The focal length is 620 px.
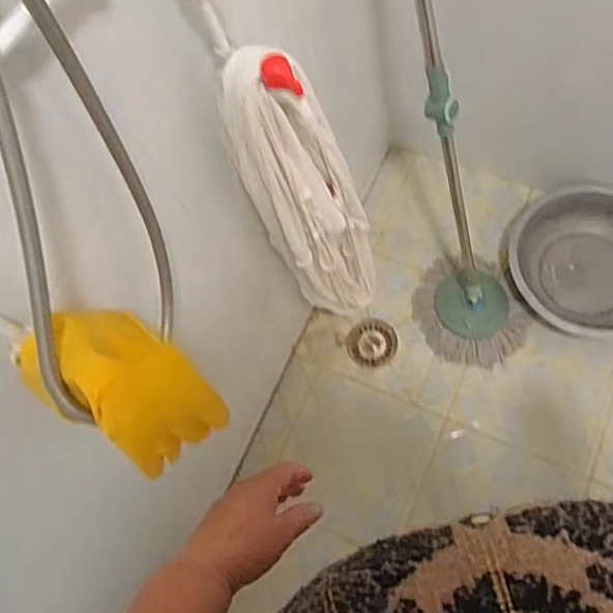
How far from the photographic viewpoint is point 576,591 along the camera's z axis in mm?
253

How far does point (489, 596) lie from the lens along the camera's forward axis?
0.862ft

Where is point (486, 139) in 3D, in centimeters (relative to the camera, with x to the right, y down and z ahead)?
(43.4, -40.4, 143.0)

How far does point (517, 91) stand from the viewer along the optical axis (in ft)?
4.463

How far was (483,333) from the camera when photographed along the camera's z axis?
1.316 m

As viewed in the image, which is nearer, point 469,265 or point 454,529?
point 454,529

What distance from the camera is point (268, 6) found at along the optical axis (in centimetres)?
84.2

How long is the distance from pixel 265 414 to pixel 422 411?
1.089 ft

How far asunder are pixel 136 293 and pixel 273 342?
0.605 metres

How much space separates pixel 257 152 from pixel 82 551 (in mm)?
583

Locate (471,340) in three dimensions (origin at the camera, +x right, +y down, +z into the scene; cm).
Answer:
(35.5, 6.9, 131.7)

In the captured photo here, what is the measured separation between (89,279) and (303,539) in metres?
0.778

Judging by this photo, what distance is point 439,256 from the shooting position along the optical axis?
141.0cm

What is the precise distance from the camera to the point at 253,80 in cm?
63.3

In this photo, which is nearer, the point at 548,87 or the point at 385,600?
the point at 385,600

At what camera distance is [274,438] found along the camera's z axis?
1.321 m

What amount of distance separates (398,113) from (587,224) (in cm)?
50.5

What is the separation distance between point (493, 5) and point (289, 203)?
2.592ft

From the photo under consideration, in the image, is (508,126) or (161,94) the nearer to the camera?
(161,94)

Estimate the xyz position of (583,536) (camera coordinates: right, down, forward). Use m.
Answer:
(0.122, 0.100, 0.276)

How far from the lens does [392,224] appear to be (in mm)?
1462

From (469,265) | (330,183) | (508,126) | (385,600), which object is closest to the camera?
(385,600)

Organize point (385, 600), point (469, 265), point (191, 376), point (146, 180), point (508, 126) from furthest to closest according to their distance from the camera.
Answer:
point (508, 126) > point (469, 265) > point (146, 180) > point (191, 376) > point (385, 600)
